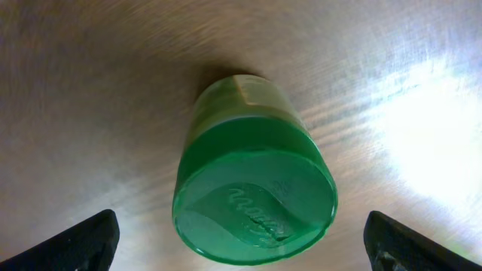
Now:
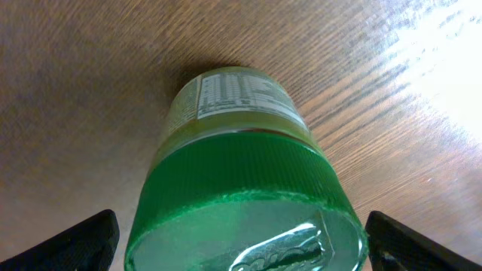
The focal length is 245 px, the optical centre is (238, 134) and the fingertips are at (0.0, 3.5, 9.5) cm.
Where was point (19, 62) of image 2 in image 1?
[73, 19]
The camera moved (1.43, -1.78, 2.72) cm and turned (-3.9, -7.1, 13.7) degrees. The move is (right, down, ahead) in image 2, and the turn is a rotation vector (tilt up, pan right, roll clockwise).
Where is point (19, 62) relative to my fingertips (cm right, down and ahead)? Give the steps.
Match in image 1: (73, 19)
Lens distortion: small
Without the rotation = (73, 19) rotated by (3.9, 7.1, -13.7) degrees = (87, 45)
Disparity in x = 87 - 19 = 68 px
Pixels from centre = 87 - 238 = -151 px
Depth = (focal length * move right - pixels from centre * move ahead) / disparity = (245 * 1.43 - (-151) * 2.72) / 68 = (350.35 - (-410.72)) / 68 = 761.07 / 68 = 11.2 cm
Right of the camera ≈ -10.2 cm
Down from the camera ≈ -3.4 cm
Offset = (right, down, depth) - fingertips = (-10.2, -3.4, 11.2) - (0.0, 3.5, 9.5) = (-10.2, -6.9, 1.7) cm
Is that point where the fingertips would close? no
